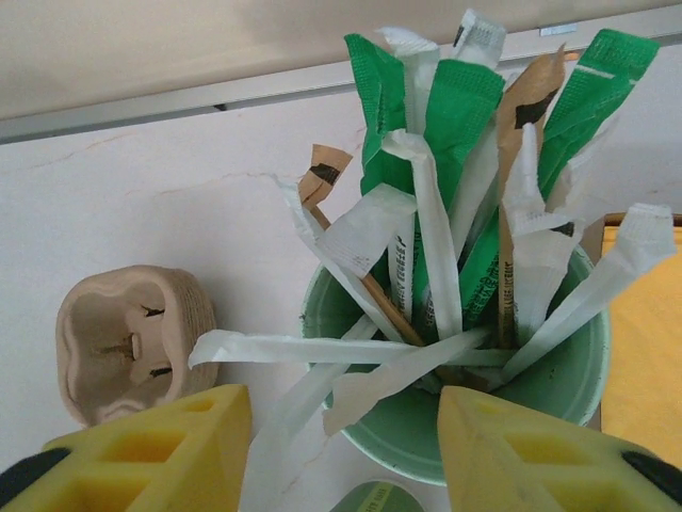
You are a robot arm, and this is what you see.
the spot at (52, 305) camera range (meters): 0.40
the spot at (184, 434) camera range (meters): 0.07
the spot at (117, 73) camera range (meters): 0.39
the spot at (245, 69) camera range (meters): 0.38
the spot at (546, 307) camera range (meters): 0.13
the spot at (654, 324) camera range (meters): 0.22
